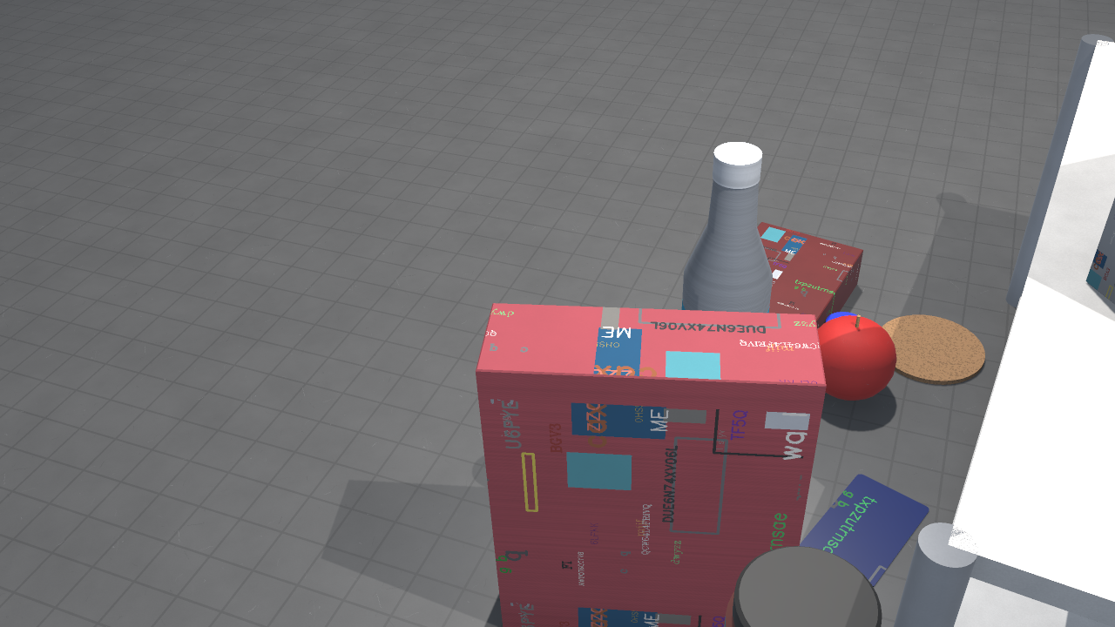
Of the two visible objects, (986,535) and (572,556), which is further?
(572,556)

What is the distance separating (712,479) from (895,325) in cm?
38.6

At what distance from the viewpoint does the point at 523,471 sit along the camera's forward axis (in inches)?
21.84

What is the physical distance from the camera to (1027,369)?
465 mm

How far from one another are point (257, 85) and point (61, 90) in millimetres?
250

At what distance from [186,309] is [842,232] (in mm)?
613

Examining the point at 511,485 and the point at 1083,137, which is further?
the point at 1083,137

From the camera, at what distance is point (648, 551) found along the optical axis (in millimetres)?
585

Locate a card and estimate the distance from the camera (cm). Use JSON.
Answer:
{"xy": [867, 526], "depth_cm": 69.8}

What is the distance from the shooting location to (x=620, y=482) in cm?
55.2

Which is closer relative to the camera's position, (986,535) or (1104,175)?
(986,535)

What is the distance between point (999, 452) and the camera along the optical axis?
1.395ft

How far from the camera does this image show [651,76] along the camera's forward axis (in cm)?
127.4

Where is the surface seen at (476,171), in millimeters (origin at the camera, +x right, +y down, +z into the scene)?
(-86, -151, 1099)

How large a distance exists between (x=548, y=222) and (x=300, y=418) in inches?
13.14

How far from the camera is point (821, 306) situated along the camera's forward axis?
83.1 centimetres

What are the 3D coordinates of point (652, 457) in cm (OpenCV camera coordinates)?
(4.9, 7.5, 53.8)

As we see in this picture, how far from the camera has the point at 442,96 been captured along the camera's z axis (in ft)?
4.10
